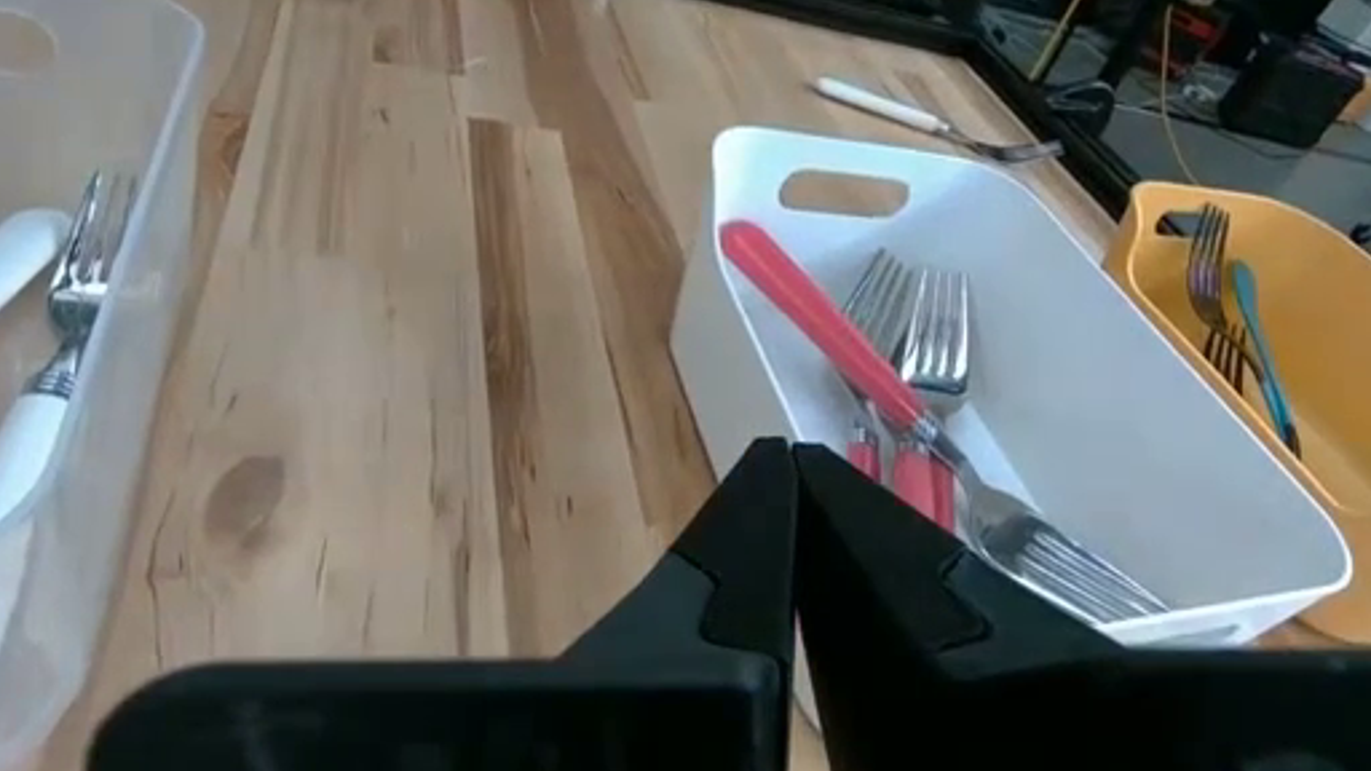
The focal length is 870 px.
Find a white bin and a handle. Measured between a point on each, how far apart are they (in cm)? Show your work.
White bin: at (1091, 426), depth: about 30.6 cm
Handle: at (751, 247), depth: about 31.6 cm
Gap across the image: about 13.6 cm
Depth gap = 31.6 - 30.6 = 1.0 cm
Straight-line distance = sqrt(gap across the image^2 + depth gap^2) = sqrt(13.6^2 + 1.0^2) = 13.6 cm
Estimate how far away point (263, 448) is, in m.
0.242
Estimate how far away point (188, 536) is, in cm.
21.7
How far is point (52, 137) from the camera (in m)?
0.260
